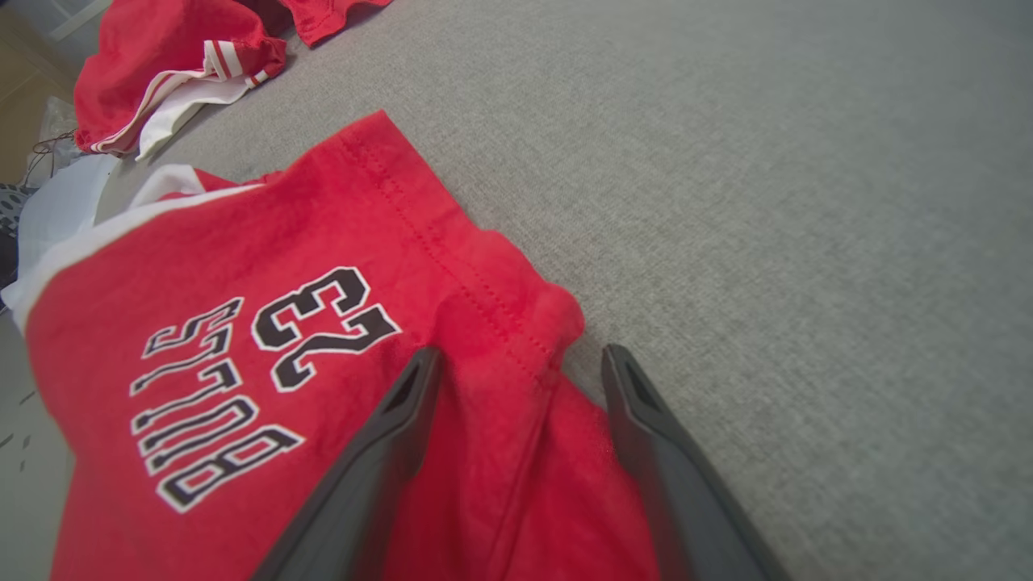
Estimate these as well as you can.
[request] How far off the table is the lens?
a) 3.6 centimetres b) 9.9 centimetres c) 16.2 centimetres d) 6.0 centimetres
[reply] b
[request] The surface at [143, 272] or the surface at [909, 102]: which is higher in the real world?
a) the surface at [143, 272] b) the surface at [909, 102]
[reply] a
